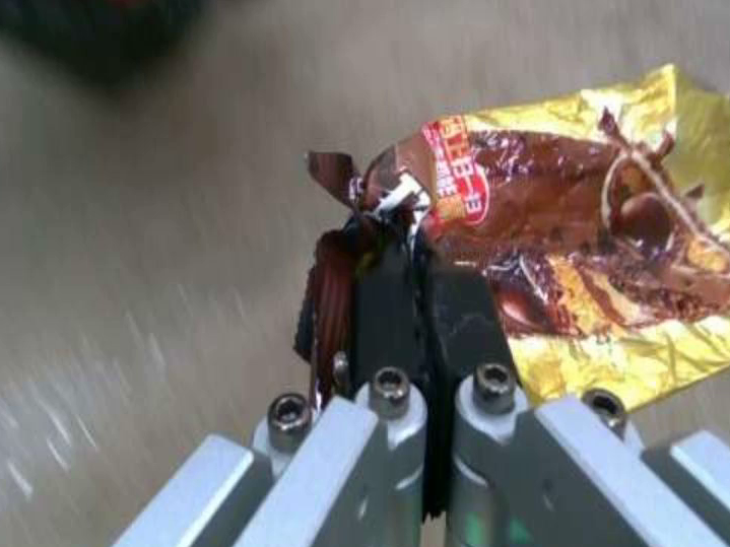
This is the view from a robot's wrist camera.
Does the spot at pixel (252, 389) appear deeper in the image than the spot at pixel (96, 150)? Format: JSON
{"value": false}
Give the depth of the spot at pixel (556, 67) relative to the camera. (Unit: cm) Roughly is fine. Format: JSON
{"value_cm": 61}
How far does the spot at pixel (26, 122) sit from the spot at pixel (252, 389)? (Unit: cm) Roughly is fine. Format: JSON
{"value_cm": 31}
